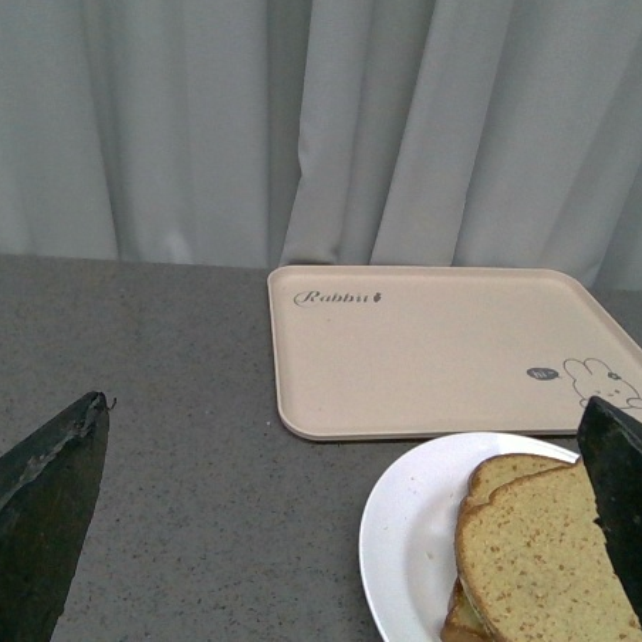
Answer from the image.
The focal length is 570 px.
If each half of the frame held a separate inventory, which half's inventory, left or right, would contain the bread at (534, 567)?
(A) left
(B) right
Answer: (B)
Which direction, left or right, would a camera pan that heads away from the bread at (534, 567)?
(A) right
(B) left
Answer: (B)
